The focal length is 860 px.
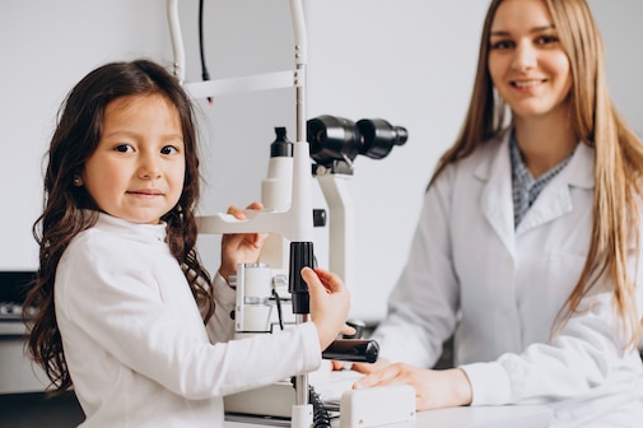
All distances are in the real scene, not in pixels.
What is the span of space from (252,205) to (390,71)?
67.1 inches

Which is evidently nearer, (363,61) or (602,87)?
(602,87)

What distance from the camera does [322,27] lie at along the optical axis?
2.58 m

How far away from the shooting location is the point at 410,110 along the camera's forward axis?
9.61ft

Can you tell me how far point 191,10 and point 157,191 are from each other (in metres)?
1.85

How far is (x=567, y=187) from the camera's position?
64.2 inches

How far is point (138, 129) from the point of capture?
3.53 feet

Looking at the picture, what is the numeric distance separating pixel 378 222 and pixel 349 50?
55 centimetres

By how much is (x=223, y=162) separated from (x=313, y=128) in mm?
1450

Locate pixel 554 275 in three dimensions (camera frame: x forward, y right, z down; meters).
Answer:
(1.59, 0.43, 0.11)

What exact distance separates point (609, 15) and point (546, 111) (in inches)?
69.4

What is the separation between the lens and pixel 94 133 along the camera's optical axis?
1.06 meters

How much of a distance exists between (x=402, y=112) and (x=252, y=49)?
0.56m

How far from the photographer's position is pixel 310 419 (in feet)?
3.33

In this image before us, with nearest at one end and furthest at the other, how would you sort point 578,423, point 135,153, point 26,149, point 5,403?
1. point 135,153
2. point 578,423
3. point 5,403
4. point 26,149

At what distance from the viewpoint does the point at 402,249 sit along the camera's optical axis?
2902 mm

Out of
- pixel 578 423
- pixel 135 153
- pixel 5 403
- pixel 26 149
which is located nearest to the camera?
pixel 135 153

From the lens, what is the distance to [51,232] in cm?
108

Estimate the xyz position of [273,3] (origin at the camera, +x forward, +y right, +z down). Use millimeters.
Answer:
(2608, -145, -632)

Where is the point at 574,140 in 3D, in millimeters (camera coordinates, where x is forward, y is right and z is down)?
(1704, 503, -145)

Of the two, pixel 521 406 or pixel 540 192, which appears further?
pixel 540 192

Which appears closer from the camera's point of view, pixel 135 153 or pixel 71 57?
pixel 135 153

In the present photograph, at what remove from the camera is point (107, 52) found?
2808 millimetres
